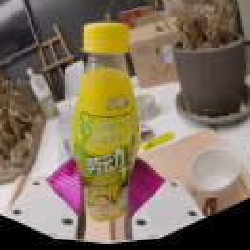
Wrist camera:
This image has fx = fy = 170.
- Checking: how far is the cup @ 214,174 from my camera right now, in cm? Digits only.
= 28.3
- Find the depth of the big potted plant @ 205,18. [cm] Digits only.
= 32.8
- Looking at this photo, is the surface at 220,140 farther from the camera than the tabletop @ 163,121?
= No.
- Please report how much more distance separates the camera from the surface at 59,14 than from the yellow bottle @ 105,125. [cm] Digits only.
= 171.5
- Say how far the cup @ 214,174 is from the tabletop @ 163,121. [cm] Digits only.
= 26.5
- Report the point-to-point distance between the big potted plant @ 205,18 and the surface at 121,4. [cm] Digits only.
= 213.0
